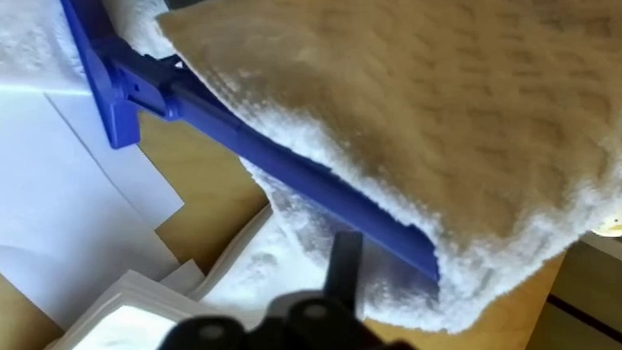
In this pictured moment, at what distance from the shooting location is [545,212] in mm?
159

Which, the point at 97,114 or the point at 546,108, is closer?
the point at 546,108

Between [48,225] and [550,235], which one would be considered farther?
[48,225]

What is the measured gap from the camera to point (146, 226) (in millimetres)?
389

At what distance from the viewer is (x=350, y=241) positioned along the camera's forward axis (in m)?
0.15

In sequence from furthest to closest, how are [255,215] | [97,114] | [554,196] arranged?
[255,215], [97,114], [554,196]

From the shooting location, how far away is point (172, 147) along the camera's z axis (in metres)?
0.38

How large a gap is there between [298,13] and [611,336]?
4.398 feet

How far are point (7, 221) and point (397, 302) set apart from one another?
0.23 m

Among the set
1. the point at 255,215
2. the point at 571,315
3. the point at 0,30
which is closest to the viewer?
the point at 0,30

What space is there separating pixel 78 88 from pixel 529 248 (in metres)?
0.25

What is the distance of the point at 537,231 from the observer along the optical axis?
160 mm

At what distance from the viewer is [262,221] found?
43.2 cm

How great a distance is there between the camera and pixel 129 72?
0.29 metres

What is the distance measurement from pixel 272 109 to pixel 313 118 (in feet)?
0.05

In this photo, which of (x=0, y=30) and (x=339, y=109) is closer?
(x=339, y=109)

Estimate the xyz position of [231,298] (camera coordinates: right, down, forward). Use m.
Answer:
(-0.053, 0.084, 0.430)

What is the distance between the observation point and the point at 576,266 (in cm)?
138.7

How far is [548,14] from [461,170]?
127 mm

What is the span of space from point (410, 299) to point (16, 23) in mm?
230

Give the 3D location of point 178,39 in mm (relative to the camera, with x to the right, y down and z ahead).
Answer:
(-41, -43, 204)

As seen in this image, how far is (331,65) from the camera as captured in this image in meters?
0.18

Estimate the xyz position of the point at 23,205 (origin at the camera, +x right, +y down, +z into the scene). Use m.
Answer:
(-0.146, 0.016, 0.341)
